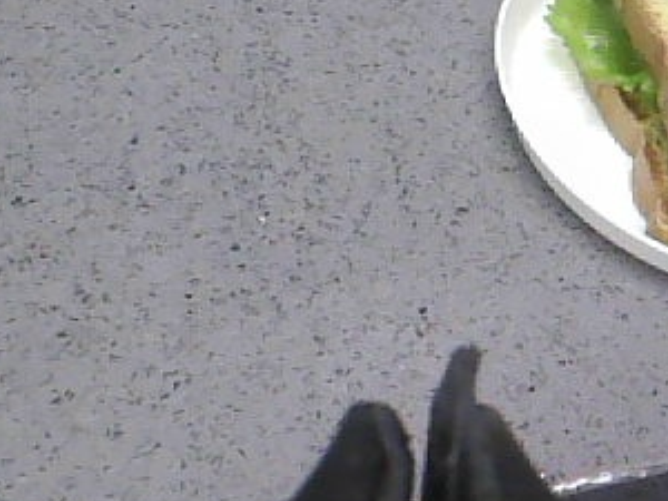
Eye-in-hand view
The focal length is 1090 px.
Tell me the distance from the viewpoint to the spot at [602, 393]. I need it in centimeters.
31 cm.
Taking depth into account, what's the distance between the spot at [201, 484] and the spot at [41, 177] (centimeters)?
12 cm.
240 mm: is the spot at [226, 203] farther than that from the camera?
Yes.
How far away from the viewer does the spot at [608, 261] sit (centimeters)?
33 cm.
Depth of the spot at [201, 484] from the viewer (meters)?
0.29 m.
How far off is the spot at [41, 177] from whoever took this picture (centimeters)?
35 cm.
